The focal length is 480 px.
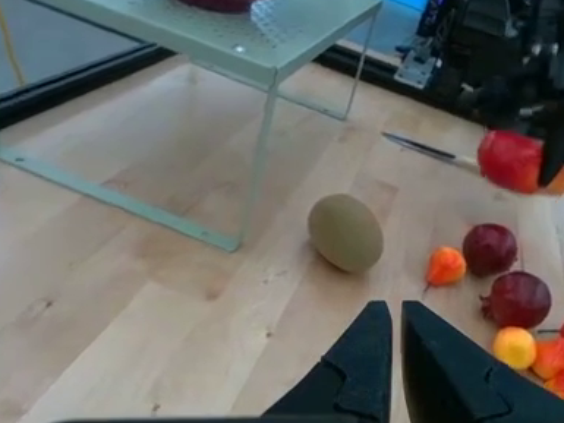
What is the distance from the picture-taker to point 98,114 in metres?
0.51

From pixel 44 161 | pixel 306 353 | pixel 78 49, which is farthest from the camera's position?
pixel 78 49

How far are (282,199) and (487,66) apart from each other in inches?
17.77

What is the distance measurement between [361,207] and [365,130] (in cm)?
24.9

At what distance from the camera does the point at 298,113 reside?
2.005 feet

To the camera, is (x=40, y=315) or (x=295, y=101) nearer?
(x=40, y=315)

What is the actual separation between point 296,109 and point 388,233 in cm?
24.8

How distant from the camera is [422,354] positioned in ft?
0.26

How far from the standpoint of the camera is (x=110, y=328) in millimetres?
307

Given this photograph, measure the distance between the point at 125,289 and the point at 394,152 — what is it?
0.37 m

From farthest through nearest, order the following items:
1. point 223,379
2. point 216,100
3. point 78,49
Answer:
point 78,49
point 216,100
point 223,379

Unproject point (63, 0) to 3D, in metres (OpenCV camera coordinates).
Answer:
(-0.136, -0.133, 0.326)

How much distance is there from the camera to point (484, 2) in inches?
25.74

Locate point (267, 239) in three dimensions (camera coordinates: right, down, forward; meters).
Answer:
(-0.011, 0.024, 0.402)

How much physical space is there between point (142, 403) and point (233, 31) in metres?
0.24

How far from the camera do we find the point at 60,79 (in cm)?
51.9

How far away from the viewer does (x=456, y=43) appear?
0.70m

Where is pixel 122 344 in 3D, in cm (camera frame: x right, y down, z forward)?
(-9.5, 8.1, 29.8)

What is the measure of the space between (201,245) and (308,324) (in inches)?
4.23

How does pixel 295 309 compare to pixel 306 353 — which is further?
pixel 295 309

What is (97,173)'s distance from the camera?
1.420ft

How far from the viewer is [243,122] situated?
562 millimetres

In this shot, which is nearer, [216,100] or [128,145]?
[128,145]
